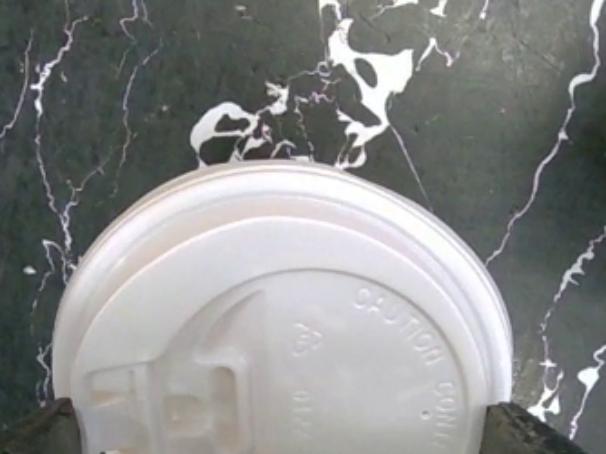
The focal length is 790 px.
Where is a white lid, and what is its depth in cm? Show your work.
Position in the image: (285, 336)
Endpoints: (55, 371), (510, 371)
Apparent span = 510 - 55 = 455 px
Real span ~ 8.4 cm
Depth = focal length * real span / apparent span = 790 * 8.4 / 455 = 14.6 cm
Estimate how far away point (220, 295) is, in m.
0.135
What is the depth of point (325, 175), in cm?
14.0
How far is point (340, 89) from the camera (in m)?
0.247
